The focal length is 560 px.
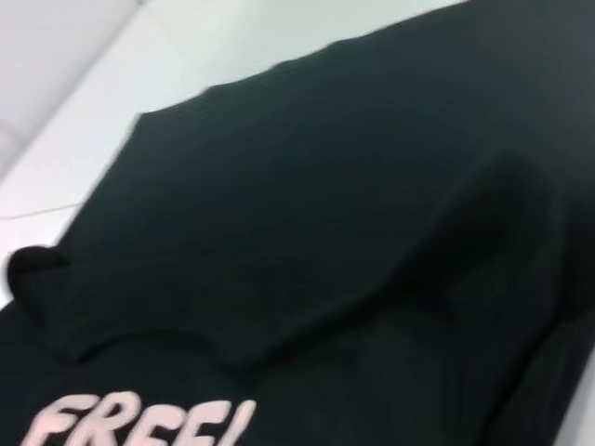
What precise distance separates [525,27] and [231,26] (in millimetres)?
461

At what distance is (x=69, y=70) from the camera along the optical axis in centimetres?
99.3

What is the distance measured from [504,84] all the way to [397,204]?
4.46 inches

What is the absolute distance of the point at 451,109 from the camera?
401 mm

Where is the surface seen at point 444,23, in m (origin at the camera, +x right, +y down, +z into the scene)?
(0.115, -0.163, 0.462)

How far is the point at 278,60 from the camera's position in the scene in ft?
2.022

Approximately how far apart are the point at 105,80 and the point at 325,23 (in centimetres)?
46.8

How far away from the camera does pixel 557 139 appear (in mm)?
335

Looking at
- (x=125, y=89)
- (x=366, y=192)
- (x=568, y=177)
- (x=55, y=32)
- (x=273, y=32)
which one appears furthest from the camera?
(x=55, y=32)

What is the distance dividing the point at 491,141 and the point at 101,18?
0.902 meters

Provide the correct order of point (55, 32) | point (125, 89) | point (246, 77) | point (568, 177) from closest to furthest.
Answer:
point (568, 177) → point (246, 77) → point (125, 89) → point (55, 32)

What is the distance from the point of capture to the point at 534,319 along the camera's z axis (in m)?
0.271

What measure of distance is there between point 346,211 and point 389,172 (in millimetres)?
41

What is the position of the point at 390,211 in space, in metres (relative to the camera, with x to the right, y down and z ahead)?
(0.057, -0.009, 0.372)

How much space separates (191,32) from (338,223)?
22.72 inches

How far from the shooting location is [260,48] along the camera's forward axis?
0.669 m

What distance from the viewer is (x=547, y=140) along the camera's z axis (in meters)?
0.338

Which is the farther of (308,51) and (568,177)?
(308,51)

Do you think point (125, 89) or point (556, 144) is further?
point (125, 89)

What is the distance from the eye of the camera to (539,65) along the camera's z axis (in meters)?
0.383

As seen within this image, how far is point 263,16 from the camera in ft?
2.410

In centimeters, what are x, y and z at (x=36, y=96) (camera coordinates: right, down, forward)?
(-44.3, -21.4, 94.5)

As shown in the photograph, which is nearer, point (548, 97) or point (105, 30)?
point (548, 97)
